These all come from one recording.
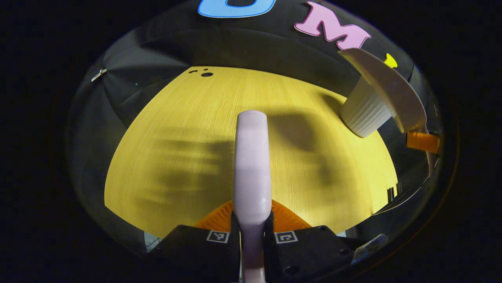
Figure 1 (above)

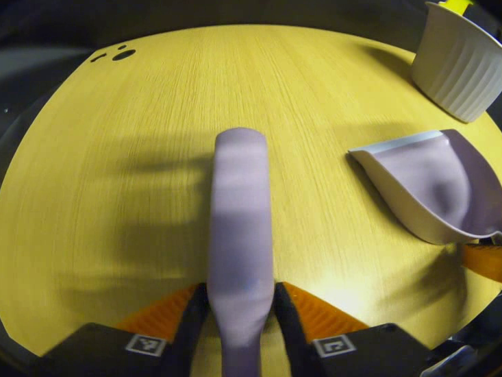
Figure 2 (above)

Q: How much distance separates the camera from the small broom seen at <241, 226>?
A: 4.4 in.
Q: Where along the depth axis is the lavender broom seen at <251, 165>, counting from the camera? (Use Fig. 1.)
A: 4.7 in.
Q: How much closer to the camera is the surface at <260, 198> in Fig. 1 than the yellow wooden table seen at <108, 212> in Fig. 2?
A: 2.9 in.
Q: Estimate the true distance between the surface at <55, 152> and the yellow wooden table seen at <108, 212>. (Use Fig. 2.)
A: 6.3 in.
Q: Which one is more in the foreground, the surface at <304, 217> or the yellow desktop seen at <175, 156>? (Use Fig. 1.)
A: The surface at <304, 217>.
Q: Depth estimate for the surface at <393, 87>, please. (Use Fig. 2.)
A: 11.3 in.
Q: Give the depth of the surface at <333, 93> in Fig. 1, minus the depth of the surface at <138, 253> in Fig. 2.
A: 15.4 in.
